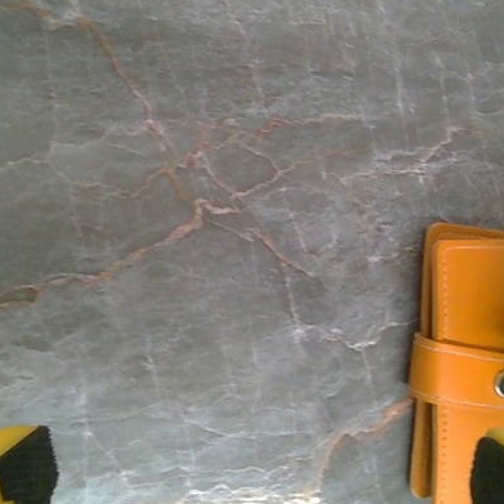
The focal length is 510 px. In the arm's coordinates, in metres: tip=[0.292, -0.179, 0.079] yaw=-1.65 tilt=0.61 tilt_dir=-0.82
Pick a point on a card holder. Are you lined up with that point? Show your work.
Card holder: pixel (500, 290)
Going straight down, the gripper lands at: (169, 374)
Gap right in the picture ≈ 0.119 m
Gap up in the picture ≈ 0.022 m
Picture right, in the arm's axes = (cos(yaw), sin(yaw)) = (cos(-1.65), sin(-1.65)) = (-0.079, -0.997)
Picture up, in the arm's axes = (-sin(yaw), cos(yaw)) = (0.997, -0.079)
Move = gap right × picture right + gap up × picture up = 0.119 × (-0.079, -0.997) + 0.022 × (0.997, -0.079) = (0.013, -0.120) m
Goal = tip + move = (0.292, -0.179) + (0.013, -0.120) = (0.305, -0.299) m
Distance to move = √(0.013² + (-0.120)²) = 0.121 m
Lined up (within 0.02 m)? 0.121 ≥ 0.02, so no
